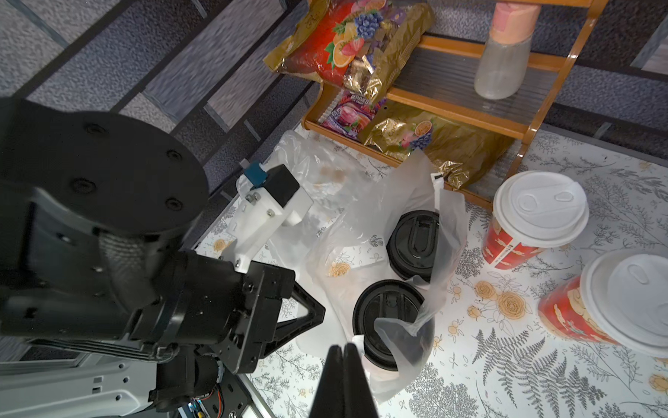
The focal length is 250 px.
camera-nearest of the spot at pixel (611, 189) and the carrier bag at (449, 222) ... The carrier bag at (449, 222)
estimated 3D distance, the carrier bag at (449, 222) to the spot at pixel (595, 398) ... 34.2 centimetres
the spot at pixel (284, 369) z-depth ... 44.9 centimetres
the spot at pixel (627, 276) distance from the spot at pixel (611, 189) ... 29.4 centimetres
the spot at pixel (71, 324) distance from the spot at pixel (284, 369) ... 38.3 centimetres
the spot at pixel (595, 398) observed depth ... 32.0 centimetres
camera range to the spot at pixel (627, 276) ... 22.5 centimetres
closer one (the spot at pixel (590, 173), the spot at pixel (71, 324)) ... The spot at pixel (71, 324)
